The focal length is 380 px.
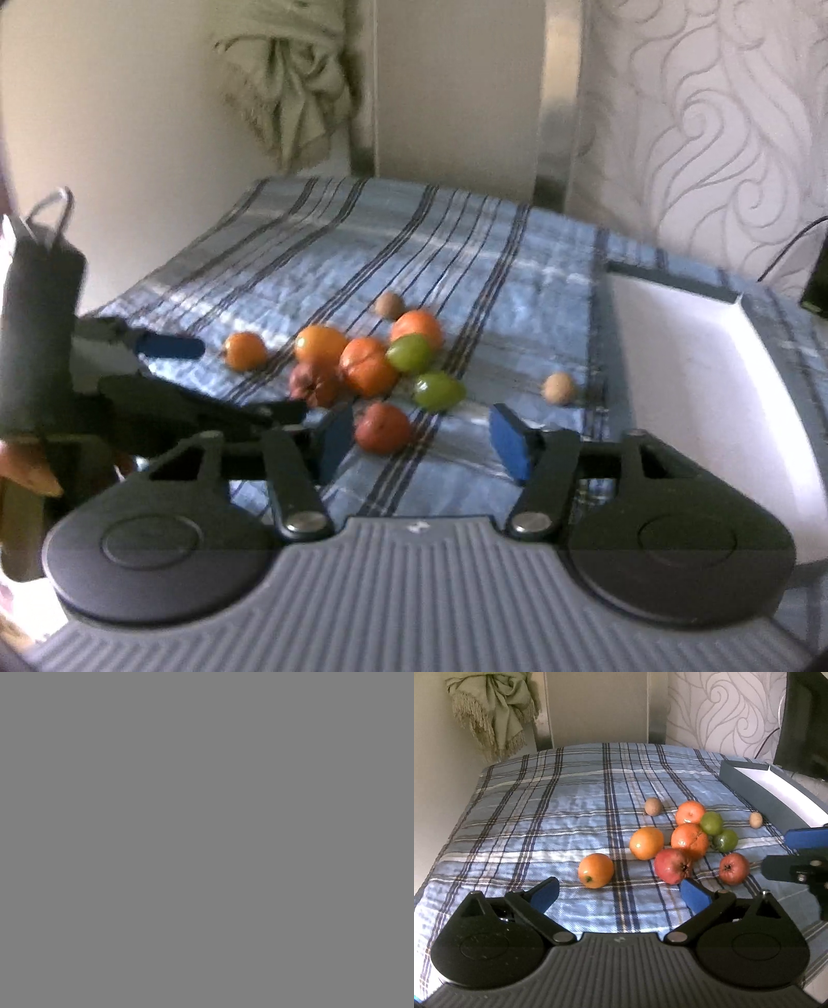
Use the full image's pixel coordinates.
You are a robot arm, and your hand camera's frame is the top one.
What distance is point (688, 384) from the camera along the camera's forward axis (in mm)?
255

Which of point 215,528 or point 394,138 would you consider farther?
point 394,138

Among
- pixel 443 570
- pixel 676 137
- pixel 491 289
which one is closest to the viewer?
pixel 443 570

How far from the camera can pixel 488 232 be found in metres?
0.463

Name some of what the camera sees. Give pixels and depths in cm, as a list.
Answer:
- small red fruit [381,428]: 20.6 cm
- white-lined tray [724,394]: 24.2 cm

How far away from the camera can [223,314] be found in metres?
0.331

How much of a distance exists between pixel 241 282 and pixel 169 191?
292mm

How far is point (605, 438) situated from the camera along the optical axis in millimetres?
223

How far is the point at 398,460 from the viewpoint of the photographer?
211 mm

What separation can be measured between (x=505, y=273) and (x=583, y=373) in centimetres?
15.5

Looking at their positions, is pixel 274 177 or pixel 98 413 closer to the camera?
pixel 98 413

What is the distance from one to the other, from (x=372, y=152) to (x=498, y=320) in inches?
18.14

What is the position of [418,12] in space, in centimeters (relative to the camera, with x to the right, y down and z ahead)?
(-0.1, -48.8, 46.9)

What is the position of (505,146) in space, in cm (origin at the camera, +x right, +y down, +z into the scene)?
(13.5, -26.8, 54.7)

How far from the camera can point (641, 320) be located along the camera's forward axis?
1.048ft

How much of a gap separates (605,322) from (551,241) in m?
0.179

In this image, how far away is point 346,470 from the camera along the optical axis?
0.202m

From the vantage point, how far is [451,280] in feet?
1.247
